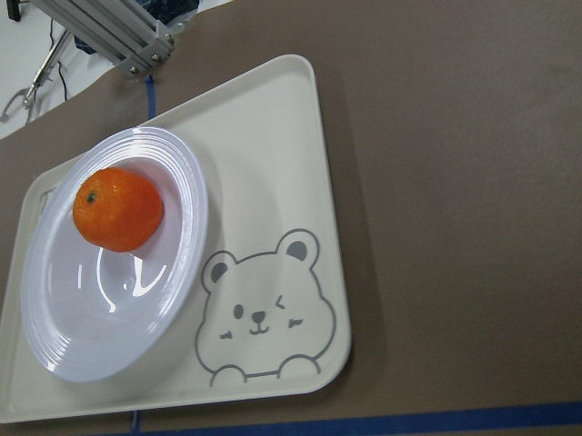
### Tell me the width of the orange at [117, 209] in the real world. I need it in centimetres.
Just about 7.0 centimetres.

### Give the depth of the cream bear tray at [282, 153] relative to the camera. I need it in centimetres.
It's roughly 34.0 centimetres from the lens.

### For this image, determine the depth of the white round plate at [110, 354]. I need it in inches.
It's about 13.9 inches away.

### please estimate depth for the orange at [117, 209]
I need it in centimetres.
The camera is 34.0 centimetres from the orange at [117, 209].

